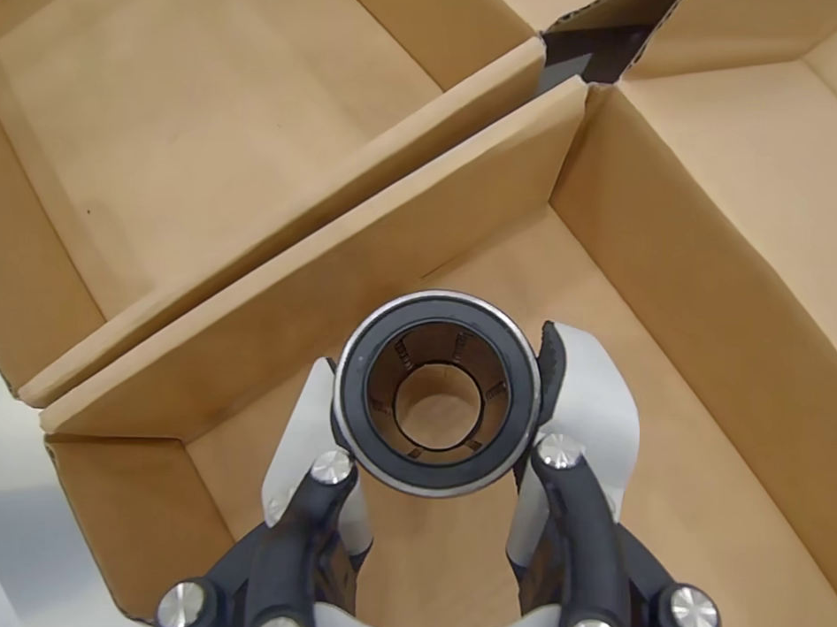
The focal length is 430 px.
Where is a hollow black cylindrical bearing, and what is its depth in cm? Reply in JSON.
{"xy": [452, 466], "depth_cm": 10.3}
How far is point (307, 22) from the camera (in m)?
0.223
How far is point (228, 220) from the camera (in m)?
0.203
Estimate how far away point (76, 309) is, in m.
0.183
